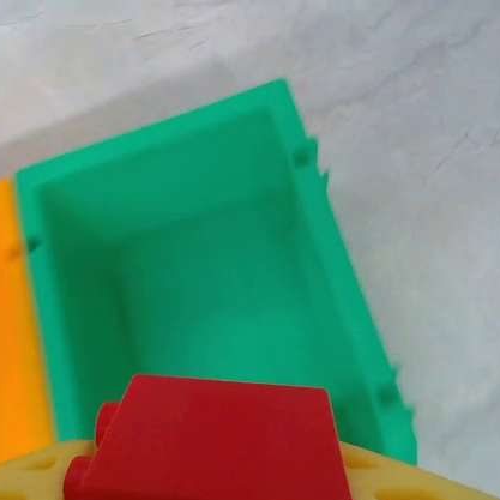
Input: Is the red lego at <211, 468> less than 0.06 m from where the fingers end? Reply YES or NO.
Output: YES
